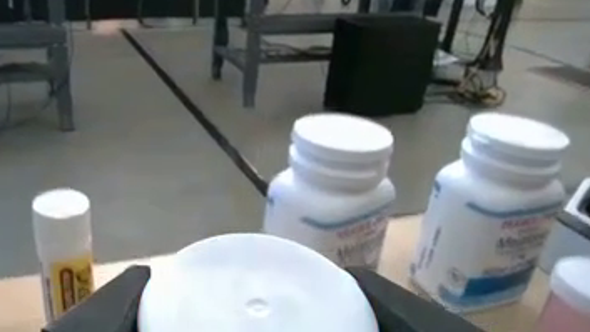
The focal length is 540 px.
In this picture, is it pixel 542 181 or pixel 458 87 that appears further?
pixel 458 87

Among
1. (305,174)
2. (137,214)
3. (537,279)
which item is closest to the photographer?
(305,174)

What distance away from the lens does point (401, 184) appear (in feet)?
8.929

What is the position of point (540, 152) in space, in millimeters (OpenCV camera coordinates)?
(99, -5, 241)

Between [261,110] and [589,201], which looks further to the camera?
[261,110]

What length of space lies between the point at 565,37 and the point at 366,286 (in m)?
6.310

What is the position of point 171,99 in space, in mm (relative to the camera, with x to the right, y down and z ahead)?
(-764, -410, 3278)

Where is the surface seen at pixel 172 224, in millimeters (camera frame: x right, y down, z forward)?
(-479, 228, 2066)

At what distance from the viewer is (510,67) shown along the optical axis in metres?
4.911

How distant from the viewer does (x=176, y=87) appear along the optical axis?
3484 mm

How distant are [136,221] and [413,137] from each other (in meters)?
1.831

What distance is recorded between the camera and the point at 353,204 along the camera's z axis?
22.8cm

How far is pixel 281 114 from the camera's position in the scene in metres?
3.303

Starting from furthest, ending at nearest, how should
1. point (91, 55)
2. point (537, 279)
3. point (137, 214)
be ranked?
point (91, 55) > point (137, 214) > point (537, 279)

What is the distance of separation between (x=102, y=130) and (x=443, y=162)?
1806 mm

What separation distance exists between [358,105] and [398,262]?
3162 mm

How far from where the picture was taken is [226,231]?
2.087 metres

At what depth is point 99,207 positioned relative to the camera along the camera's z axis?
2.096 metres

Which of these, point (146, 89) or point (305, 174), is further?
point (146, 89)

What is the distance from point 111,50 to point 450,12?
8.808ft

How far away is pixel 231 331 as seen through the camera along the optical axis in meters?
0.080

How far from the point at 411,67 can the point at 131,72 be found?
1830 millimetres

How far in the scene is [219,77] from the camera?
3.779m
